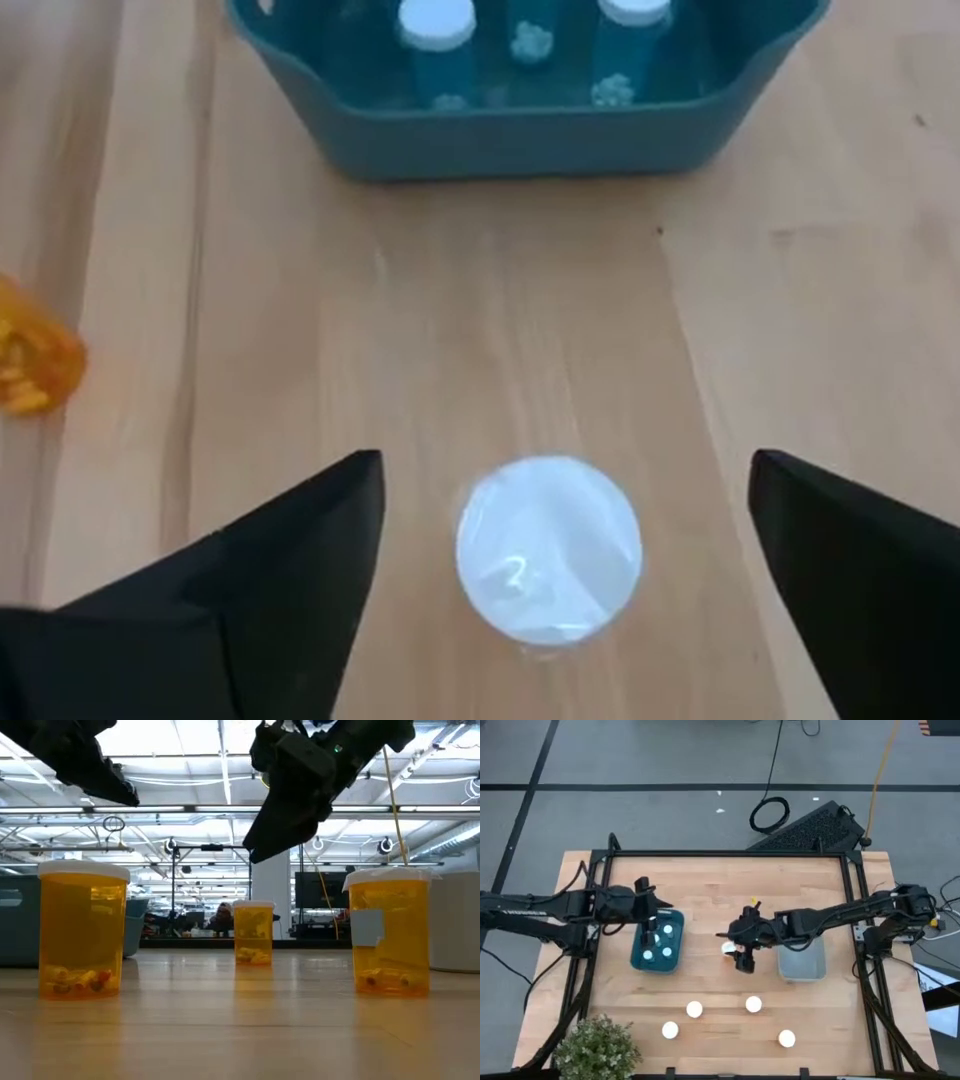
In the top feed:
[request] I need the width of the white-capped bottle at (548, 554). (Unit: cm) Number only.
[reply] 4.5
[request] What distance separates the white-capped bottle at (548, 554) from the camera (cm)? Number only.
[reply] 15.3
